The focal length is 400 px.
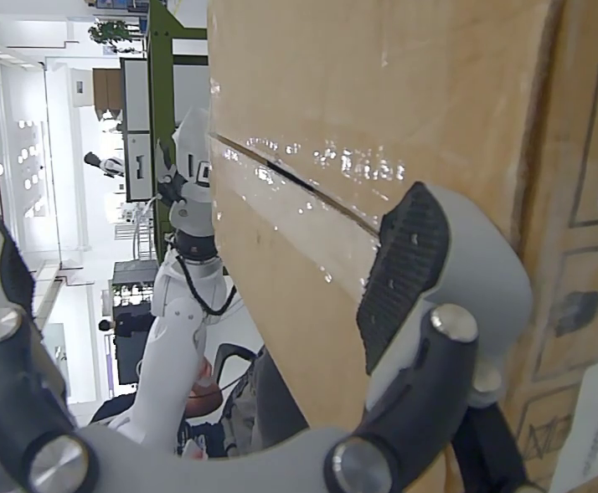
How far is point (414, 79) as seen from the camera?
105 mm

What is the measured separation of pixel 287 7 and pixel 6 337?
163 millimetres

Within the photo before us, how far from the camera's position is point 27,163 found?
225.41 inches

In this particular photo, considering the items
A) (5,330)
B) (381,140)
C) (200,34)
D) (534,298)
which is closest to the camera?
(5,330)

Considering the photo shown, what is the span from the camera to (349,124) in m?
0.14

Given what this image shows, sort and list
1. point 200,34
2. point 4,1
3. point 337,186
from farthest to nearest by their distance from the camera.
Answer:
point 4,1, point 200,34, point 337,186

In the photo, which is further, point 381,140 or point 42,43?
point 42,43

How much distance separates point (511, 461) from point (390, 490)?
0.103 ft

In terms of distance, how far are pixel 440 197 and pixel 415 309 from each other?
0.080 ft

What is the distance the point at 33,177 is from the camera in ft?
19.00

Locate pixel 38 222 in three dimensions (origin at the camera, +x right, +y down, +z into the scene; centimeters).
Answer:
(-426.9, -35.0, 588.4)

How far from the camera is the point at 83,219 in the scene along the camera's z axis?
5766 mm

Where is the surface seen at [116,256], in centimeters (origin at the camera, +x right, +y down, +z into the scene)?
(-285.5, 18.1, 589.2)

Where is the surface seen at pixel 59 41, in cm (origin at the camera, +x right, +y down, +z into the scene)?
(-375.6, -319.2, 534.1)

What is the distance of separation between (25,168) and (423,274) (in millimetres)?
7324

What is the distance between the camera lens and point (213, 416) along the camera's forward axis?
108.2 centimetres

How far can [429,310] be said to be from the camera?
0.08 m

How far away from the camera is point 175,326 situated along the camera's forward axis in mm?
524

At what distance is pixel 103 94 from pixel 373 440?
190.0cm

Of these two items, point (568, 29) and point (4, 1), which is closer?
point (568, 29)

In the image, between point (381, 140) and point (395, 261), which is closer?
point (395, 261)

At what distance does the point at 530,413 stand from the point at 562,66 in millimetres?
79

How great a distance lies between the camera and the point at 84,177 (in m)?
5.63
